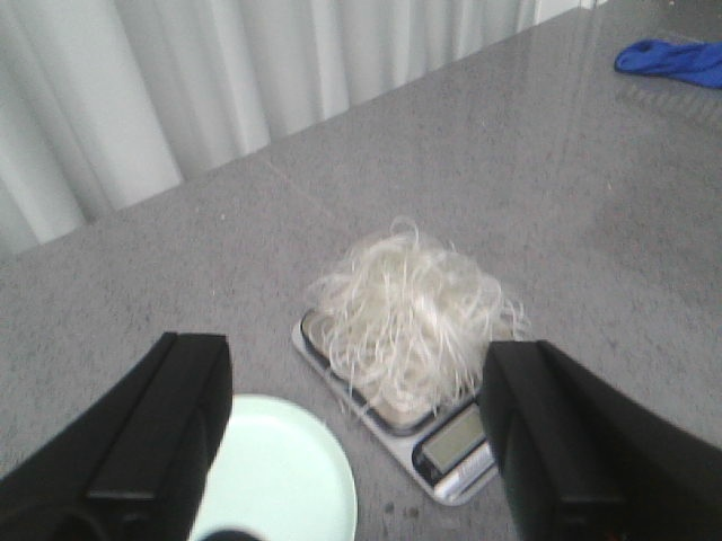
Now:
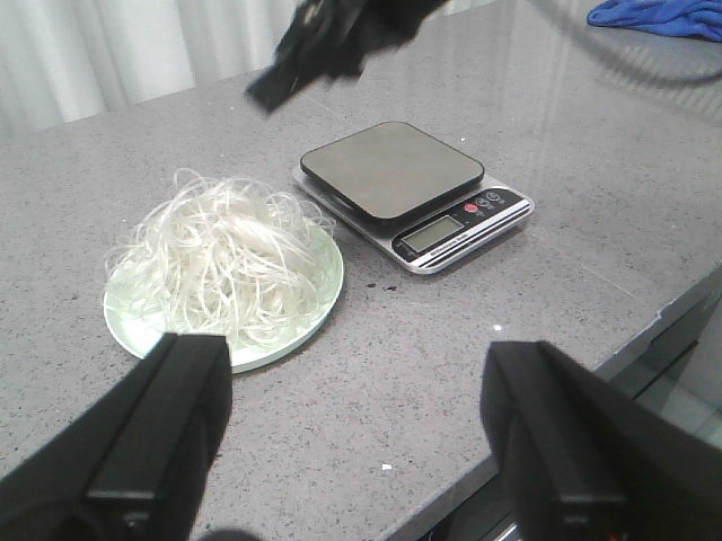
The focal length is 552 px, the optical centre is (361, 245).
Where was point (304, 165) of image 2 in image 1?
[303, 329]
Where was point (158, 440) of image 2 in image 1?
on the gripper
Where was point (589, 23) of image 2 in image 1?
[617, 70]
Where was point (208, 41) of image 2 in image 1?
[193, 130]
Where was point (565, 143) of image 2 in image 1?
[602, 265]
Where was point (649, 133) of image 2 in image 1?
[698, 247]
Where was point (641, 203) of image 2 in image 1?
[698, 365]
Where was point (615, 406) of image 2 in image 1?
on the gripper
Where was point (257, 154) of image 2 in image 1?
[252, 291]
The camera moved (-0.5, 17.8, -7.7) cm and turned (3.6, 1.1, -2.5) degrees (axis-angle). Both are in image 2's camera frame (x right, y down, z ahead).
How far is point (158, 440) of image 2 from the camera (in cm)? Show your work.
In image 1: it moves with the camera, so can't triangulate
Depth by eye ≈ 7.9 cm
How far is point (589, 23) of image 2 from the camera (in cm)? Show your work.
In image 1: (617, 70)
Lens distortion: small
Without the rotation = (617, 70) rotated by (-3.6, -1.1, 2.5) degrees = (606, 120)
Disparity in y = 120 − 23 = 97 px
Pixels from centre = 120 − 245 = -125 px
Depth = (focal length × move down − pixels from centre × move ahead) ÷ disparity = (552 × 17.8 − (-125) × (-7.7)) ÷ 97 = (9825.6 − 962.5) ÷ 97 = 8863.1 ÷ 97 = 91.4 cm
